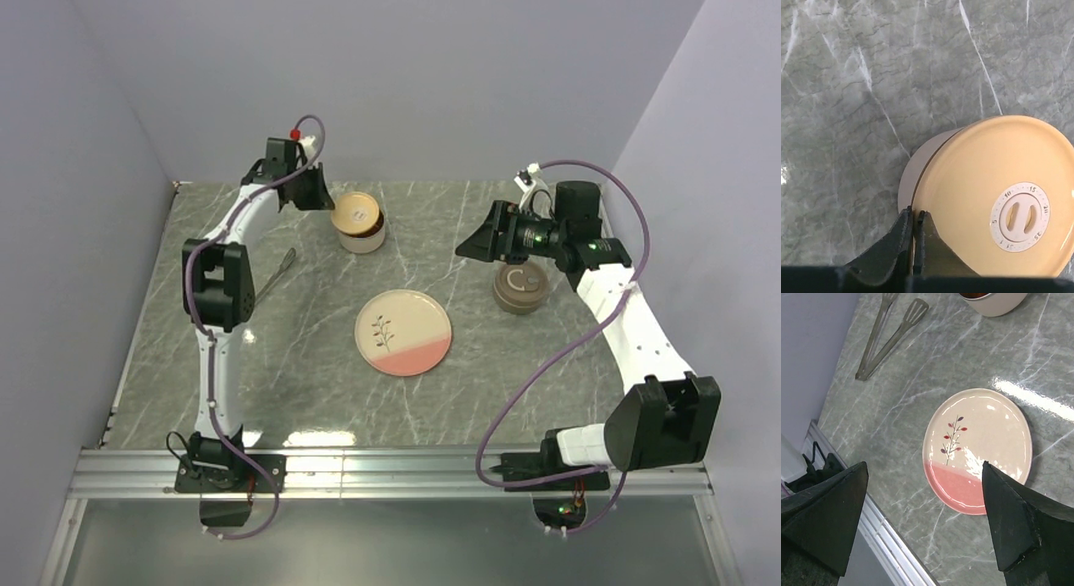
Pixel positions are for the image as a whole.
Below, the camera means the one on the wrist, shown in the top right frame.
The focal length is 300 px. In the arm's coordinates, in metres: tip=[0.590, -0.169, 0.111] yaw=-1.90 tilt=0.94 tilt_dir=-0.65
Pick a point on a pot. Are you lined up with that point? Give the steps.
Pot: pixel (916, 161)
Going straight down, the gripper lands at: (877, 203)
Offset right in the image ≈ 0.024 m
Offset up in the image ≈ 0.032 m
Image right, in the arm's axes = (cos(yaw), sin(yaw)) = (cos(-1.90), sin(-1.90)) = (-0.323, -0.946)
Image up, in the arm's axes = (-sin(yaw), cos(yaw)) = (0.946, -0.323)
Move = offset right × image right + offset up × image up = 0.024 × (-0.323, -0.946) + 0.032 × (0.946, -0.323) = (0.023, -0.033) m
Goal = tip + move = (0.590, -0.169) + (0.023, -0.033) = (0.613, -0.202) m
Length of the move = √(0.023² + (-0.033)²) = 0.040 m
Lined up (within 0.02 m)? 0.040 ≥ 0.02, so no
